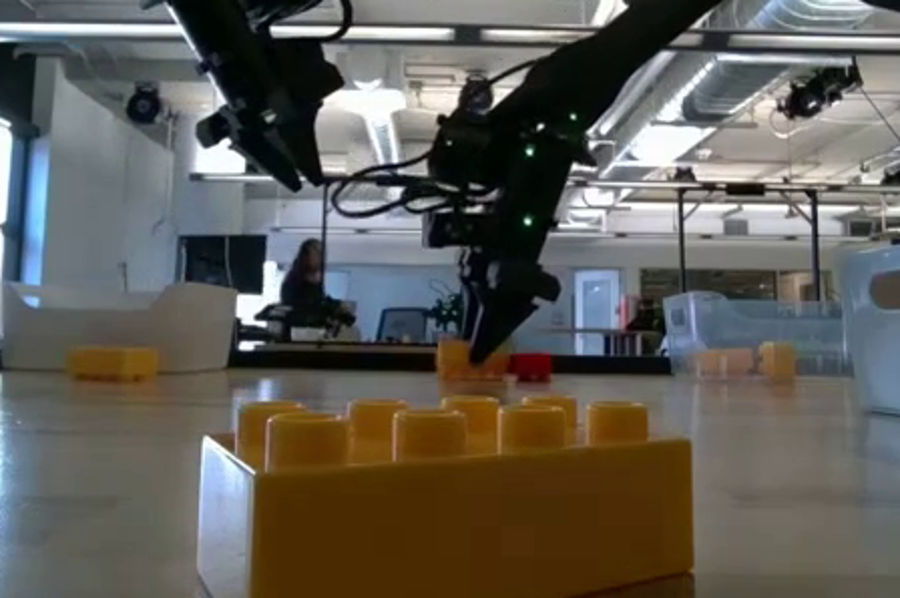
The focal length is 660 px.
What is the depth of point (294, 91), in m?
0.55
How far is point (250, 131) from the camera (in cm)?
65.1
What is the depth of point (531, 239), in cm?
59.3
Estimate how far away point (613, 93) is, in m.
0.60
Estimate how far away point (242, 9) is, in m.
0.59
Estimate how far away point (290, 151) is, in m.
0.61
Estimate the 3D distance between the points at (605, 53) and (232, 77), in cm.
33.2
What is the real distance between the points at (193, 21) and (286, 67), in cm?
8.7
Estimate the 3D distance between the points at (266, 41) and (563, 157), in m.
0.29
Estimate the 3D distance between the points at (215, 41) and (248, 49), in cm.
2.8
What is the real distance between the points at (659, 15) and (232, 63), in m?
0.37
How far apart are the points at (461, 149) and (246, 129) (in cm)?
21.4
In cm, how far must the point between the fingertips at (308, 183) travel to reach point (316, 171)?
2.7
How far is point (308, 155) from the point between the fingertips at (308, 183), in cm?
4.2
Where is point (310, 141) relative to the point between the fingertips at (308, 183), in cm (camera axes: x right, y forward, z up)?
0.9, -3.5, 3.6
